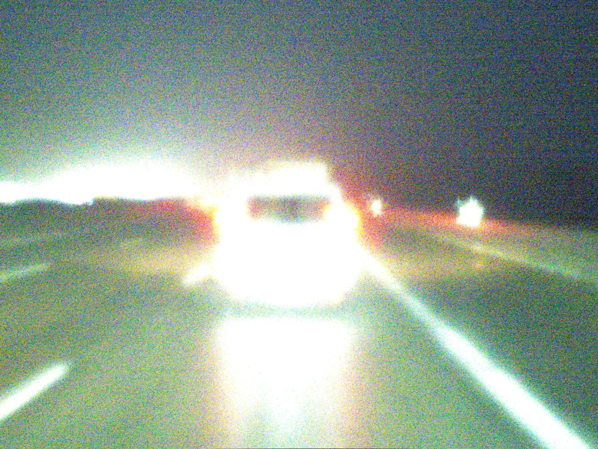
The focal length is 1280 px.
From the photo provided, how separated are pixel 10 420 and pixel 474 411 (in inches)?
134

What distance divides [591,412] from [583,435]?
1339 mm

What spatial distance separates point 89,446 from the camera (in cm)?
793

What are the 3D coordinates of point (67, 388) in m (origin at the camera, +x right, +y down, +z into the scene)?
(-1.96, 1.37, 10.83)

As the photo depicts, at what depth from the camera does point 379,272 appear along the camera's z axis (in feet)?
51.7

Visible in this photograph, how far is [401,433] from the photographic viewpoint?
8698 mm

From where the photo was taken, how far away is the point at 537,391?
34.3 feet

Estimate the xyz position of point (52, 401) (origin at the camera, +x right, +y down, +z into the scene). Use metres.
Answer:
(-1.90, 1.36, 9.91)

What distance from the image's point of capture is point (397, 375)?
11690 millimetres

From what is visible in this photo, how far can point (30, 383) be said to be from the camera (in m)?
11.1

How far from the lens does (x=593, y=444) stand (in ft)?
26.3

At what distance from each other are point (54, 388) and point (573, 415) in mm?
4232

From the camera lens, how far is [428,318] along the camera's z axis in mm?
17742

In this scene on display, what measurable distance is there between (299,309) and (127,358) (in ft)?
12.1

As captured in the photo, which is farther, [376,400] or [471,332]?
[471,332]

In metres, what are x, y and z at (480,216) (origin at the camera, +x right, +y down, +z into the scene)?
(5.42, -0.23, 38.33)

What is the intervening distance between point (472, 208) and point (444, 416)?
29.3 m

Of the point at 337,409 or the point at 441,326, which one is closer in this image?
the point at 337,409

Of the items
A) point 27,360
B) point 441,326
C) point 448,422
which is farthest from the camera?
point 441,326

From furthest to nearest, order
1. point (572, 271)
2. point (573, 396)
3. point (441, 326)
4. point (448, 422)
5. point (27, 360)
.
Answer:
1. point (572, 271)
2. point (441, 326)
3. point (27, 360)
4. point (573, 396)
5. point (448, 422)

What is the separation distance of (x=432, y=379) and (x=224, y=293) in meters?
5.17

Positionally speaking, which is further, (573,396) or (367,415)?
(573,396)

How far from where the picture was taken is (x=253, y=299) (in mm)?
15655
